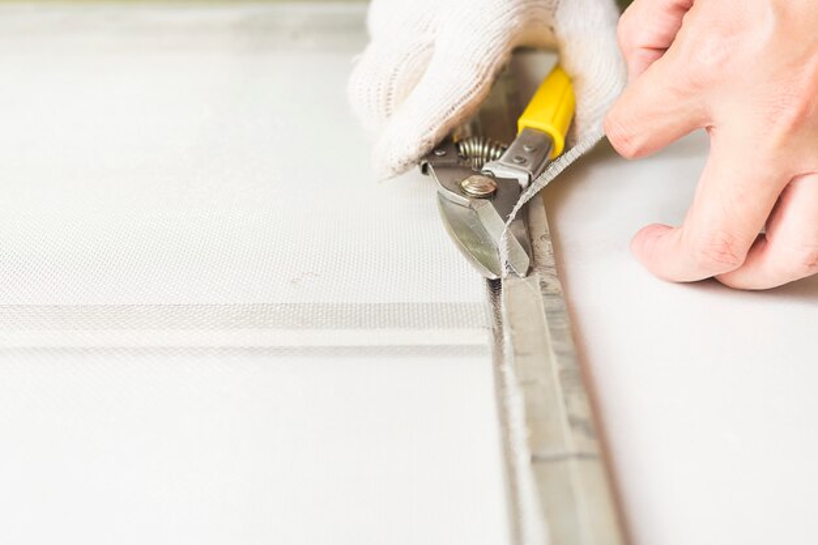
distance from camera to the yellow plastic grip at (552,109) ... 24.7 inches.
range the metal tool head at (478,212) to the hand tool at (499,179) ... 1.0 inches.
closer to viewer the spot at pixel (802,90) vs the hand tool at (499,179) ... The spot at pixel (802,90).
